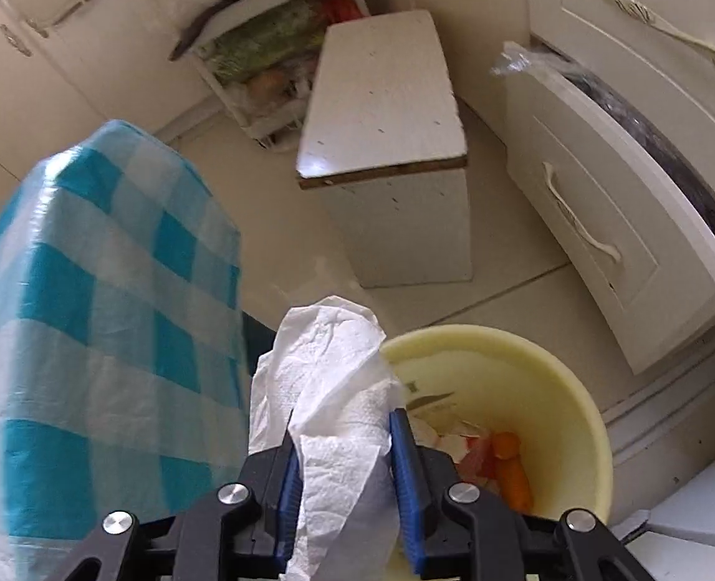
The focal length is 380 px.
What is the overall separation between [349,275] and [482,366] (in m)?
0.35

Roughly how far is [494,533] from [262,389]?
0.10 meters

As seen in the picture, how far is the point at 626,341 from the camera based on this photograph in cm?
34.1

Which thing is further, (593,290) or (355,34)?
(355,34)

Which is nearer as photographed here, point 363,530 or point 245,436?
point 363,530

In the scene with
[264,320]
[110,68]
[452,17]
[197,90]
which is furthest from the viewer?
[197,90]

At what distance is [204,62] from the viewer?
0.62 meters

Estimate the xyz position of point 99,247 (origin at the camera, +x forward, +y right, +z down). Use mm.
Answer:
(224, -179, -35)

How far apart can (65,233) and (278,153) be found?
2.160 feet

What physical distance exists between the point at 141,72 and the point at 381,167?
32.09 inches

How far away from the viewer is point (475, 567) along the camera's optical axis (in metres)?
0.05

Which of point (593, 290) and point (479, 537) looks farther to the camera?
point (593, 290)

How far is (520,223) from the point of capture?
55.9 cm

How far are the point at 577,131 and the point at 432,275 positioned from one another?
0.30 metres

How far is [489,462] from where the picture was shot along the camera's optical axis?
0.38 m

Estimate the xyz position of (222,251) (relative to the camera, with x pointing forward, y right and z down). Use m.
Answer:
(0.403, -0.148, -0.045)

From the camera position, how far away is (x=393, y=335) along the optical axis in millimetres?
544

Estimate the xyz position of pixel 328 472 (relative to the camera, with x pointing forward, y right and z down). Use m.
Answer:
(0.090, -0.007, 0.046)

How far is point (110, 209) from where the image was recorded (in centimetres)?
24.7

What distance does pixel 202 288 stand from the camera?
0.35 meters

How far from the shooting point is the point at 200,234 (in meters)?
0.37

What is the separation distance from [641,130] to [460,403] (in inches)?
12.49

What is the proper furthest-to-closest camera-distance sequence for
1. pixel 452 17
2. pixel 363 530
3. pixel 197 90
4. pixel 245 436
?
pixel 197 90
pixel 452 17
pixel 245 436
pixel 363 530
